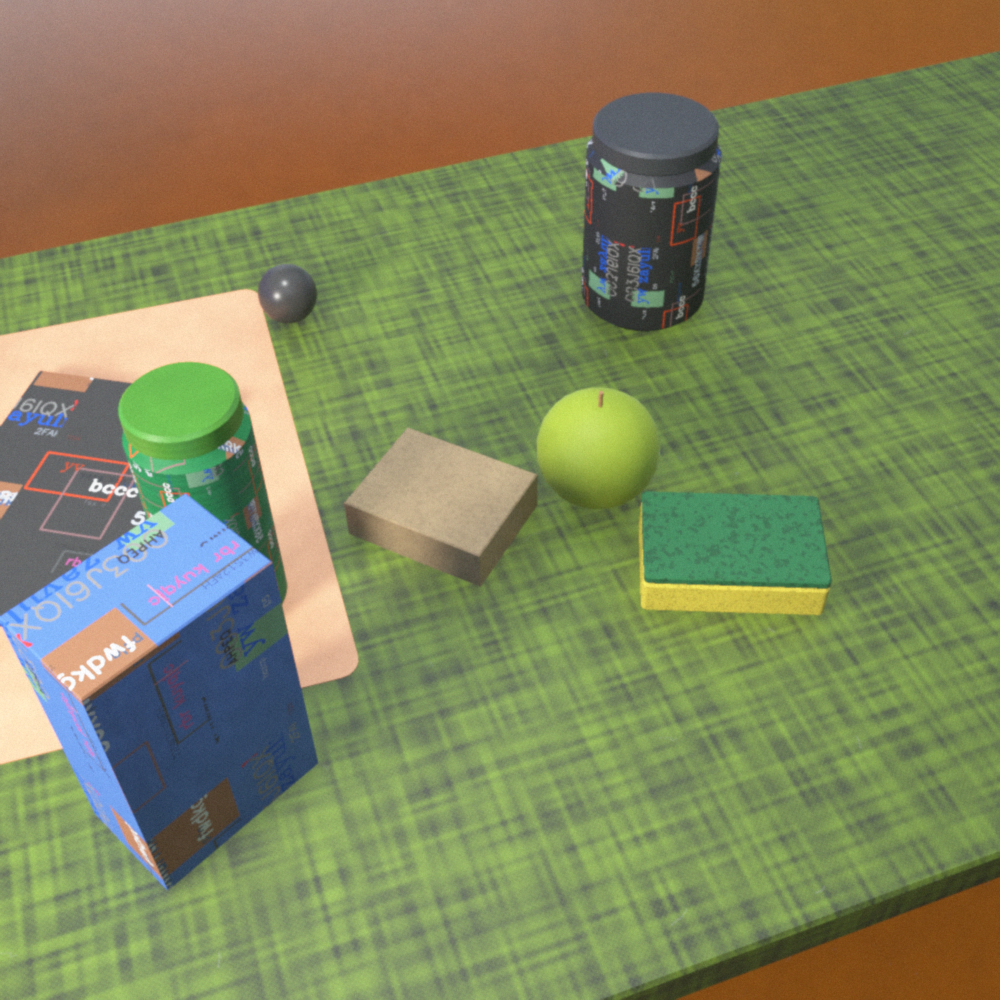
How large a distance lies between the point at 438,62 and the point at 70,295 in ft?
6.61

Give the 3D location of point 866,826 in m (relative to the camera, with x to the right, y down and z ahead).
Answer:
(0.172, 0.153, 0.589)

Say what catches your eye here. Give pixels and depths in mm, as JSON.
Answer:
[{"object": "ball", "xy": [287, 293], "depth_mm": 825}, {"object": "box", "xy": [169, 685], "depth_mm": 495}]

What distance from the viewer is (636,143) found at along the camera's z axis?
754mm

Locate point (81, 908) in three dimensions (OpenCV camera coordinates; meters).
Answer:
(-0.190, 0.185, 0.567)

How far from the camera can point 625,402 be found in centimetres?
70.1

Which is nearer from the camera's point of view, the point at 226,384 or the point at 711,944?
the point at 711,944

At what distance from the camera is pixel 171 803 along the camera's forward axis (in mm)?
538

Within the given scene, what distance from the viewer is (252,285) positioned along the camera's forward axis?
0.89 metres

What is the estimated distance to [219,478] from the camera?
58.5 centimetres

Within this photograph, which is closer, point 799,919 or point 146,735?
point 146,735

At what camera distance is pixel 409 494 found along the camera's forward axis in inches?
27.74

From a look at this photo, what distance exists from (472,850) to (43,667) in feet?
0.71

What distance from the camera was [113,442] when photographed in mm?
762

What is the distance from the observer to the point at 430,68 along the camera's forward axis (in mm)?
2701

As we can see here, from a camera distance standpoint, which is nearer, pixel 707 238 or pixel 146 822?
pixel 146 822

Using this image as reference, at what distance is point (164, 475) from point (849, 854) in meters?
0.36

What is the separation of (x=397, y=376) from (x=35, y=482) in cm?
23.2
